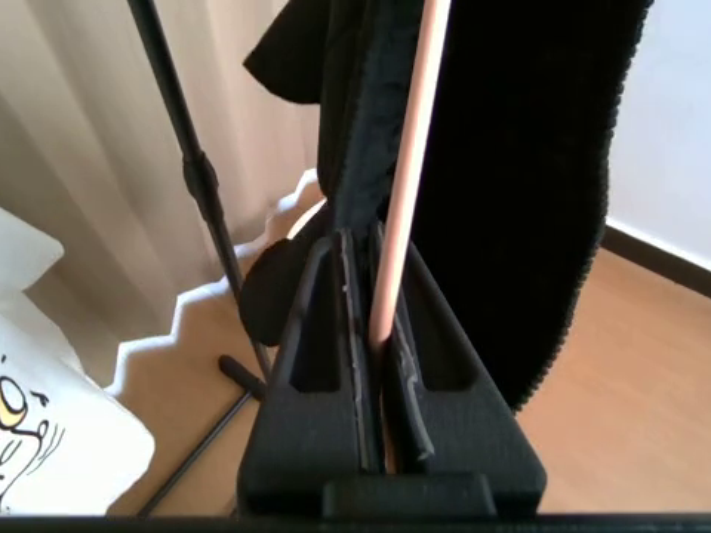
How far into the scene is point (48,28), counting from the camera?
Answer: 0.65 meters
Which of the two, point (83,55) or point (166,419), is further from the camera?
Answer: point (166,419)
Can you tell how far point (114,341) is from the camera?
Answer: 1.18 meters
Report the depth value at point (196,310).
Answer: 1.34 meters
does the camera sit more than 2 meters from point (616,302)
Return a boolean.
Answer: false
